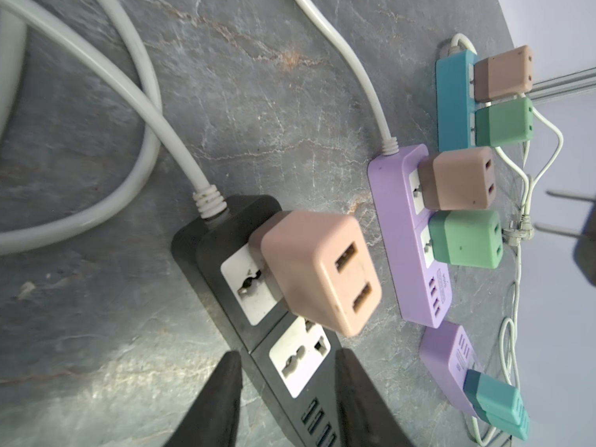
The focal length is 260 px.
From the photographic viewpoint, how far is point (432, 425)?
0.34 m

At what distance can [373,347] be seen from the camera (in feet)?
0.81

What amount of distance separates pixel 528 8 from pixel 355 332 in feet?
2.31

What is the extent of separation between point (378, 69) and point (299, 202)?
147 mm

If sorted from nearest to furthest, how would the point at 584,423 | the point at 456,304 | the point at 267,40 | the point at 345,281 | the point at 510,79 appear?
1. the point at 345,281
2. the point at 267,40
3. the point at 510,79
4. the point at 456,304
5. the point at 584,423

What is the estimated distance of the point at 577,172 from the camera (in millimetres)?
633

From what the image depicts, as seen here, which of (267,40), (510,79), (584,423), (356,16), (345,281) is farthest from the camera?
(584,423)

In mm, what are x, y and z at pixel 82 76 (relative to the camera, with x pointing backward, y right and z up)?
(-101, -88, 56)

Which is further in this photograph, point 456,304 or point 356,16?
point 456,304

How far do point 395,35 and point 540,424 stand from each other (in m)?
0.80

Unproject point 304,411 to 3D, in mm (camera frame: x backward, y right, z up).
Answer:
(-149, 3, -96)

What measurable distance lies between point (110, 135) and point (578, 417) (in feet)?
2.96

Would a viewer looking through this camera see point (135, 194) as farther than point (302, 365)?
No

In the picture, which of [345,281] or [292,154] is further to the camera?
[292,154]

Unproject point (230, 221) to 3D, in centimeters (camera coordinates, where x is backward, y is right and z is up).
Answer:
(-11.4, -3.0, 0.1)

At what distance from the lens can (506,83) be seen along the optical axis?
0.951 ft

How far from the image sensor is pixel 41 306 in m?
0.10

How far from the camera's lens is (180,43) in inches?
4.93

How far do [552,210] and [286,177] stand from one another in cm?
76.7

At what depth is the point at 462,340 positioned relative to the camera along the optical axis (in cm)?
30.9

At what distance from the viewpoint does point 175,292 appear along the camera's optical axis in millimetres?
130

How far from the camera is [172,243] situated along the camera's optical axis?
0.13 meters

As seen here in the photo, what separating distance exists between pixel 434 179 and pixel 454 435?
370 mm
